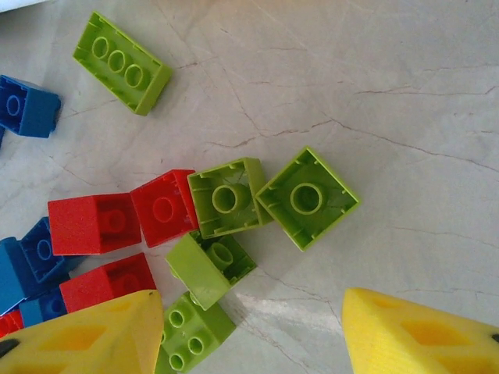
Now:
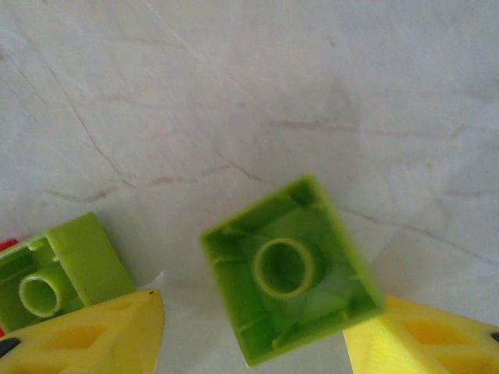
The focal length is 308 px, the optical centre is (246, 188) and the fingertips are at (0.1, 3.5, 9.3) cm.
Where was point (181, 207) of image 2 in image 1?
[296, 148]
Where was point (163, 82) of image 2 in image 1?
[291, 71]
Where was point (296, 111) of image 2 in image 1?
[376, 84]
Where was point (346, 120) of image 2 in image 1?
[410, 88]
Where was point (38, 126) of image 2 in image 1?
[210, 102]
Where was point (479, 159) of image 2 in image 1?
out of view
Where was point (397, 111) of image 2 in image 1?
[445, 80]
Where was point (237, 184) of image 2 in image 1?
[335, 132]
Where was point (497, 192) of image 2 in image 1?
out of view
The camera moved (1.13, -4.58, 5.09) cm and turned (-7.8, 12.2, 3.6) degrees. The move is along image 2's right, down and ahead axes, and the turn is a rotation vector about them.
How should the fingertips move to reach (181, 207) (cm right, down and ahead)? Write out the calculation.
Same point in image 1: (296, 148)
Lens distortion: small
Without the rotation = (296, 148) rotated by (7.8, -12.2, -3.6) degrees = (226, 104)
Parallax in y = 104 - 207 = -103 px
Pixels from centre = 104 - 188 = -84 px
Depth = (focal length * move down - pixels from centre * move ahead) / parallax = (308 * (-4.58) - (-84) * 5.09) / (-103) = (-1410.64 - (-427.56)) / (-103) = -983.08 / (-103) = 9.5 cm
Right of the camera = (x - centre x) * depth / focal length = (181 - 246) * 9.5 / 308 = -2.0 cm
Down from the camera = (y - centre y) * depth / focal length = (207 - 188) * 9.5 / 308 = 0.6 cm
Offset = (right, down, depth) - fingertips = (-2.0, 0.6, 9.5) - (0.1, 3.5, 9.3) = (-2.1, -2.9, 0.2) cm
Between the fingers? no
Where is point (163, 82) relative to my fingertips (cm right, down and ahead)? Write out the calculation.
Same point in image 1: (291, 71)
Lens distortion: small
Without the rotation = (291, 71) rotated by (7.8, -12.2, -3.6) degrees = (217, 20)
Parallax in y = 20 - 82 = -62 px
Pixels from centre = 20 - 188 = -168 px
Depth = (focal length * move down - pixels from centre * move ahead) / parallax = (308 * (-4.58) - (-168) * 5.09) / (-62) = (-1410.64 - (-855.12)) / (-62) = -555.52 / (-62) = 9.0 cm
Right of the camera = (x - centre x) * depth / focal length = (163 - 246) * 9.0 / 308 = -2.4 cm
Down from the camera = (y - centre y) * depth / focal length = (82 - 188) * 9.0 / 308 = -3.1 cm
Offset = (right, down, depth) - fingertips = (-2.4, -3.1, 9.0) - (0.1, 3.5, 9.3) = (-2.5, -6.6, -0.3) cm
Between the fingers? no
